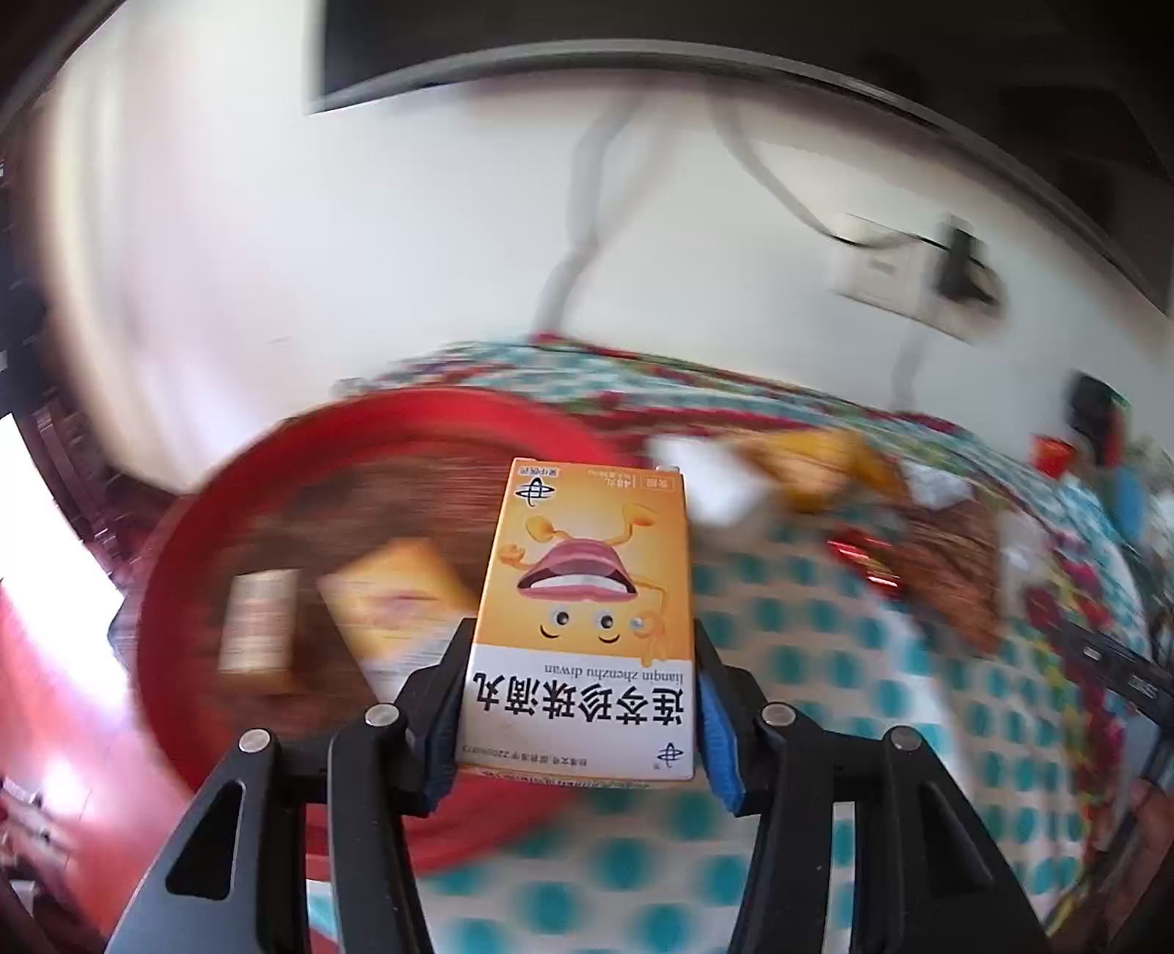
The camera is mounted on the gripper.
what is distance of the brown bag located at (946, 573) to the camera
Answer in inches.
7.4 inches.
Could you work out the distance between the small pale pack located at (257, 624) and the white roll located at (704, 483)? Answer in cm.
25.2 centimetres.
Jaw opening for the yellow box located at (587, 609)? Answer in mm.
49 millimetres.
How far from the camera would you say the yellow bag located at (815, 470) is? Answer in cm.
24.0 centimetres.
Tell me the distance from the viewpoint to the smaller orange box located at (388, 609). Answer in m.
0.192 metres.
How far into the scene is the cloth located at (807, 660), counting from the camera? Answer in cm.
20.8 centimetres.
